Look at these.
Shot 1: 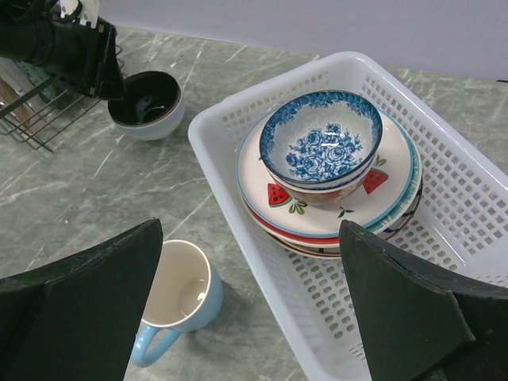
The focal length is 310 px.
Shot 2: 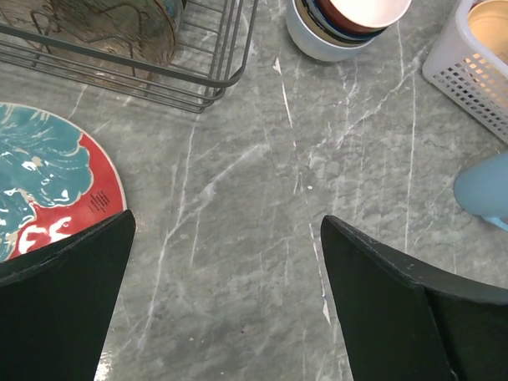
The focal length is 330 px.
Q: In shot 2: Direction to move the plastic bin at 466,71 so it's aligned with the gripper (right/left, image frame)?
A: left
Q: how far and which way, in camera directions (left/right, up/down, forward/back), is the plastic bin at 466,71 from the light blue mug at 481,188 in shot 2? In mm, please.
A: 8 millimeters left; 151 millimeters up; 13 millimeters forward
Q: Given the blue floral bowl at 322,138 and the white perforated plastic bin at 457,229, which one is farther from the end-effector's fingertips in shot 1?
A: the white perforated plastic bin
